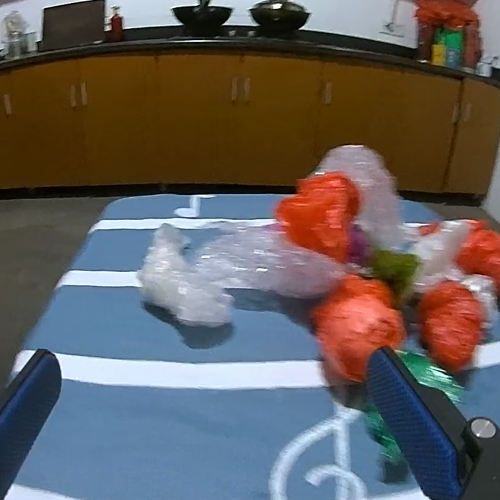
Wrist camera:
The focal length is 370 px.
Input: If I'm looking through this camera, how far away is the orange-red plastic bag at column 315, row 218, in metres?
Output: The orange-red plastic bag at column 315, row 218 is at a depth of 0.303 metres.
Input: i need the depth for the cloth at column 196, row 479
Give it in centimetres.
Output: Relative to the camera, the cloth at column 196, row 479 sits at a depth of 20.3 centimetres.
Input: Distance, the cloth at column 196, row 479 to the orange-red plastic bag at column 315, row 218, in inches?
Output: Between the cloth at column 196, row 479 and the orange-red plastic bag at column 315, row 218, the distance is 8.8 inches.
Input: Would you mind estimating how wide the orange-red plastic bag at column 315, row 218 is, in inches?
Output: To fit around the orange-red plastic bag at column 315, row 218, the fingers should spread 2.7 inches.
